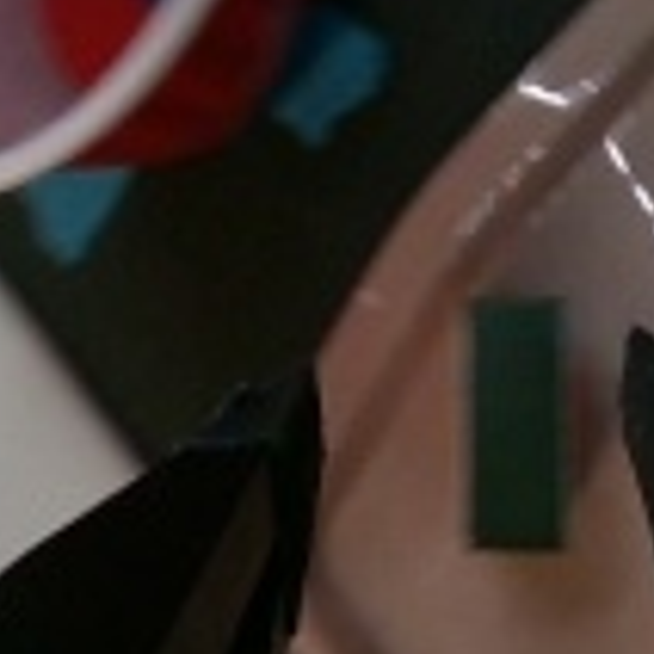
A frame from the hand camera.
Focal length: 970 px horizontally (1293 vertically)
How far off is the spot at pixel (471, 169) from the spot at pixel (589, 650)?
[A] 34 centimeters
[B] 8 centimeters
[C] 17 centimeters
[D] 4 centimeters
B
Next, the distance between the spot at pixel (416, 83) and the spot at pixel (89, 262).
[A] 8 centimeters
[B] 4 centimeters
A
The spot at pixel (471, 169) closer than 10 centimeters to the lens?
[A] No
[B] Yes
A
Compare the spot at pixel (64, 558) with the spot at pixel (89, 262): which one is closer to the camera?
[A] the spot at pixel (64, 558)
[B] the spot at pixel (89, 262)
A
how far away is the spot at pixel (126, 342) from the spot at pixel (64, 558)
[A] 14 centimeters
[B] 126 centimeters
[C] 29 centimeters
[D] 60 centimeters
A
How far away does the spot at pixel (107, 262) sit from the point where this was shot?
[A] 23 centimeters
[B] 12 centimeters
A
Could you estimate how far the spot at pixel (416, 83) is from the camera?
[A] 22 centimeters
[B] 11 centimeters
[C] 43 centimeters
A
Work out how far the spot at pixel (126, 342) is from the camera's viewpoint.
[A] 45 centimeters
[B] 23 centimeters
B
